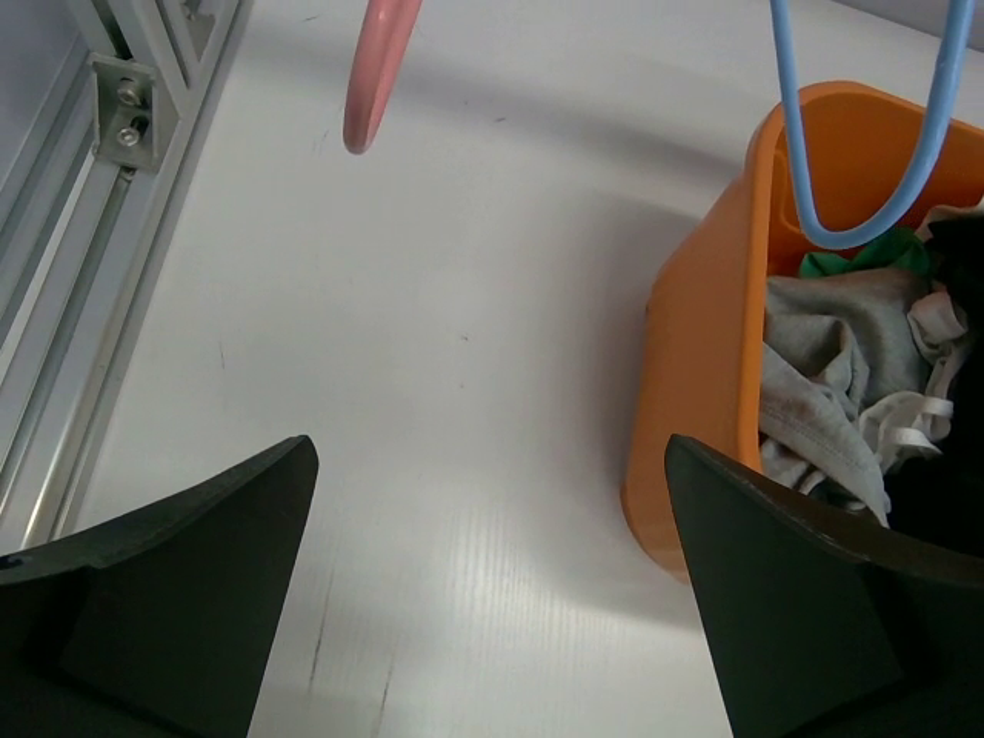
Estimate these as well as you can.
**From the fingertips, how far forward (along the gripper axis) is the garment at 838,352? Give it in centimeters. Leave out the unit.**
15.4

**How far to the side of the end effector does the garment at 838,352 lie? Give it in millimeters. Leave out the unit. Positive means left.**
-204

